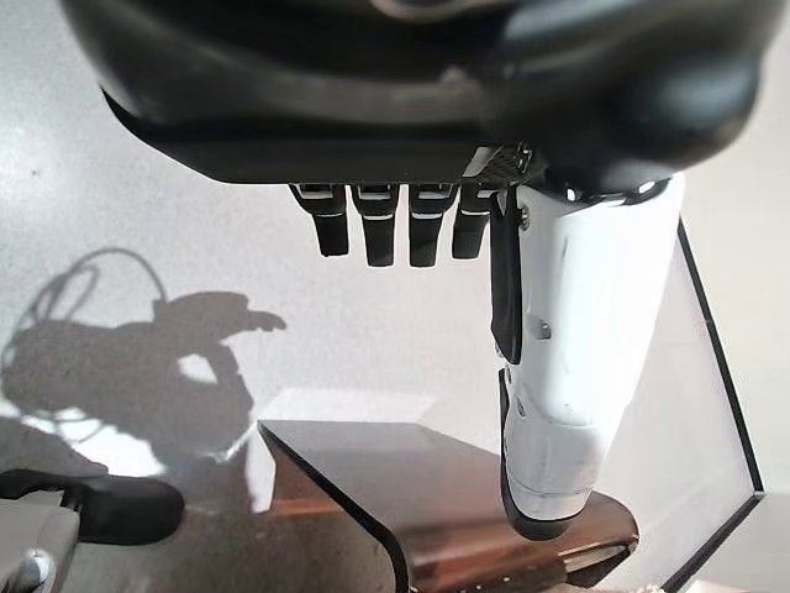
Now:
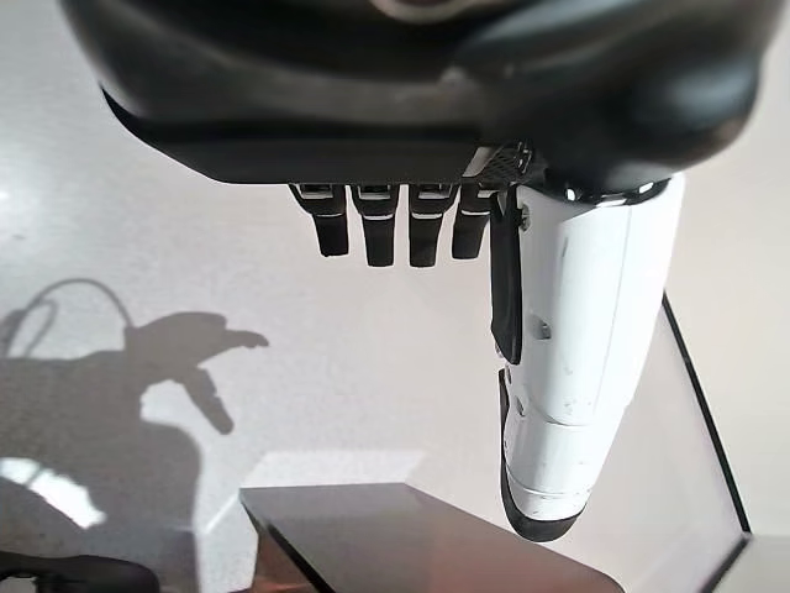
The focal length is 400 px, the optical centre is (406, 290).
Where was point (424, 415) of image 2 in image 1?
[436, 361]
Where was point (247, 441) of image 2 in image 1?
[264, 377]
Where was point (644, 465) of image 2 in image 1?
[659, 421]
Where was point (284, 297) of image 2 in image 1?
[297, 239]
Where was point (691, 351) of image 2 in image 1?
[714, 311]
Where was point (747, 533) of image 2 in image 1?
[759, 492]
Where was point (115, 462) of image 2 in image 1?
[138, 390]
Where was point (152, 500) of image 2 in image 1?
[175, 427]
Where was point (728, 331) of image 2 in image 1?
[755, 290]
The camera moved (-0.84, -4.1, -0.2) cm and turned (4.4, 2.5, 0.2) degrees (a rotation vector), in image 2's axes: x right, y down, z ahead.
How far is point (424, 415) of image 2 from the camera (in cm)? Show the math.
In image 1: (436, 361)
Lens distortion: small
Without the rotation = (436, 361) rotated by (-4.4, -2.5, -0.2) degrees = (419, 393)
Disparity in y = 393 - 415 = -22 px
Pixels from centre = 393 - 290 = 103 px
Depth = (focal length · move down - pixels from centre · move ahead) / disparity = (400 · (-4.1) - 103 · (-0.2)) / (-22) = (-1640 - (-20.6)) / (-22) = -1619.4 / (-22) = 73.6 cm
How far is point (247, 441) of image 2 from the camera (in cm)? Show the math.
In image 1: (264, 377)
Lens distortion: small
Without the rotation = (264, 377) rotated by (-4.4, -2.5, -0.2) degrees = (241, 412)
Disparity in y = 412 - 441 = -29 px
Pixels from centre = 412 - 290 = 122 px
Depth = (focal length · move down - pixels from centre · move ahead) / disparity = (400 · (-4.1) - 122 · (-0.2)) / (-29) = (-1640 - (-24.4)) / (-29) = -1615.6 / (-29) = 55.7 cm
